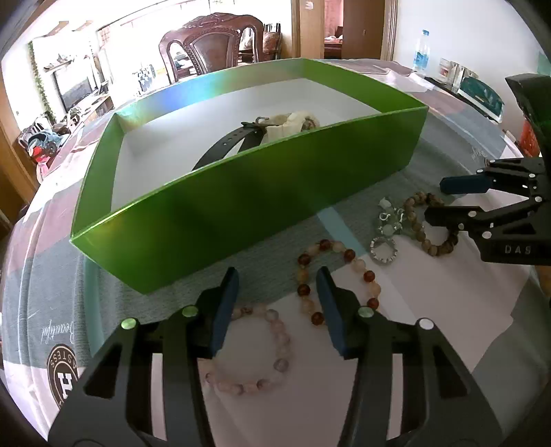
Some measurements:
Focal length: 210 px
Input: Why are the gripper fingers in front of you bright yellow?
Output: They aren't yellow; the gripper fingers in front of you are black.
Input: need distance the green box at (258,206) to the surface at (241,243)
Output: Looks like 3.2 centimetres.
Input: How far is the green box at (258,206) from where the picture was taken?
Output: Around 11.6 centimetres.
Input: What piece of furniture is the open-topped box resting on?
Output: A table
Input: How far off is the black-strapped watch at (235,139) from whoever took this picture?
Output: Approximately 15.7 centimetres.
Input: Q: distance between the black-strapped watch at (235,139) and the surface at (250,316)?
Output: Around 12.8 centimetres.
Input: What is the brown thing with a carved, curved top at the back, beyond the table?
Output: It is a wooden chair.
